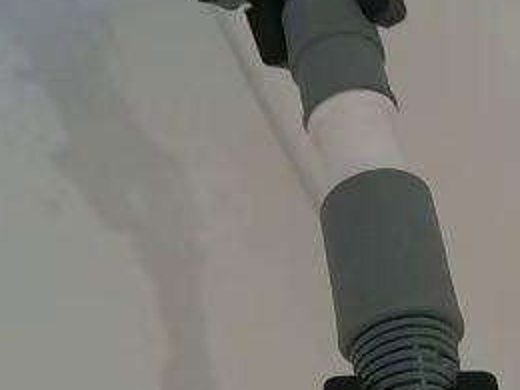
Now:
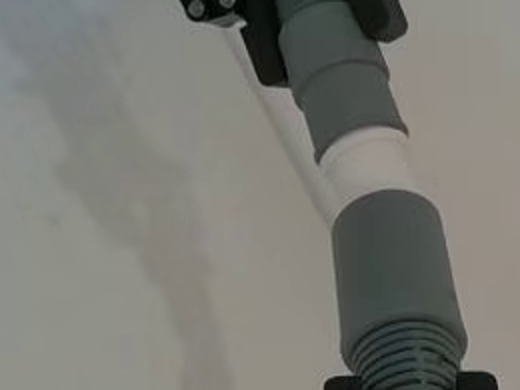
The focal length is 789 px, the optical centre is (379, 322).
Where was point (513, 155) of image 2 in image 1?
[506, 157]
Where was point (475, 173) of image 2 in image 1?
[468, 174]
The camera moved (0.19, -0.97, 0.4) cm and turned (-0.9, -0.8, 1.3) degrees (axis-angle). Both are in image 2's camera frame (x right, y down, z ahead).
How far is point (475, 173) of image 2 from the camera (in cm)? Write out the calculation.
In image 1: (468, 174)
Lens distortion: small
Corrected for the turn = (468, 174) rotated by (0.9, 0.8, -1.3) degrees = (476, 159)
Disparity in y = 159 - 173 = -14 px
Pixels from centre = 159 - 322 = -163 px
Depth = (focal length × move down - pixels from centre × move ahead) / disparity = (789 × (-0.97) - (-163) × 0.4) / (-14) = (-765.33 - (-65.2)) / (-14) = -700.13 / (-14) = 50.0 cm
